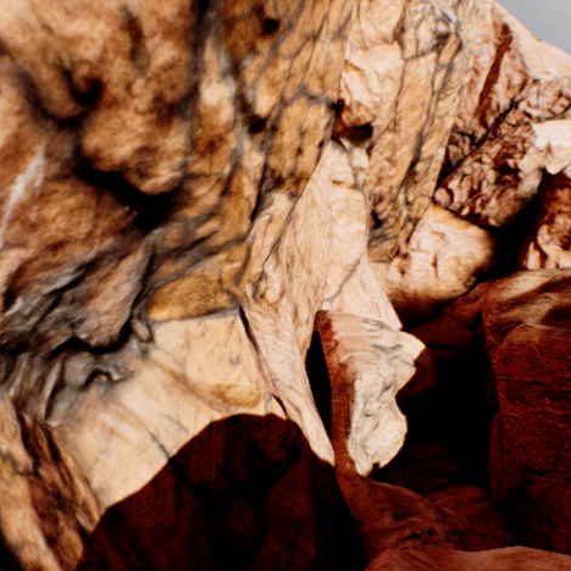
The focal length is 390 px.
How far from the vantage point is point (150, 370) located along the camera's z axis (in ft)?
29.9

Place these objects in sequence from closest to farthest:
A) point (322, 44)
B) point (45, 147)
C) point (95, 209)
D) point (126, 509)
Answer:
point (45, 147)
point (95, 209)
point (126, 509)
point (322, 44)

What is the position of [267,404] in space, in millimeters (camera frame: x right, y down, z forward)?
(-532, 3454, 11019)

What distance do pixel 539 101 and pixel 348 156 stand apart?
90.1 ft

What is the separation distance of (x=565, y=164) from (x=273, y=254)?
1265 inches

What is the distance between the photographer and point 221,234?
8.60 m

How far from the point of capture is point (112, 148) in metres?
5.53

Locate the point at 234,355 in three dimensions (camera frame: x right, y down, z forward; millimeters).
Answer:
(-1389, 1921, 10384)

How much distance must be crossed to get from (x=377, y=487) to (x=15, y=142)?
13.2 metres

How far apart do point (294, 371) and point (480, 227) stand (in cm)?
2811

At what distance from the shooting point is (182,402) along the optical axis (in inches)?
374

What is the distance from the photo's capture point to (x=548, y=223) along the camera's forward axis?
31.7 meters

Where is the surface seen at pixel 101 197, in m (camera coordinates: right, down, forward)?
(-2.80, -1.32, 5.94)

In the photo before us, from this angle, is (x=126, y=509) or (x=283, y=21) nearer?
(x=283, y=21)

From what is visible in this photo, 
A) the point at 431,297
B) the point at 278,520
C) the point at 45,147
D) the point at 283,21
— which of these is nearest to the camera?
the point at 45,147

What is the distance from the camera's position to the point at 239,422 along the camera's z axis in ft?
34.3

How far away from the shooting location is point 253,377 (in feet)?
35.2

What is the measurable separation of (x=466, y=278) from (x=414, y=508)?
27.7 meters

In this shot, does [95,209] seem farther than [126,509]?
No

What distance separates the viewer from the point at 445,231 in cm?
3608

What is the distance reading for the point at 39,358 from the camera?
6.91 meters

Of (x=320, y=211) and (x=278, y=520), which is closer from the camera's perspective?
(x=278, y=520)

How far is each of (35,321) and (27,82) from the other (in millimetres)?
3701
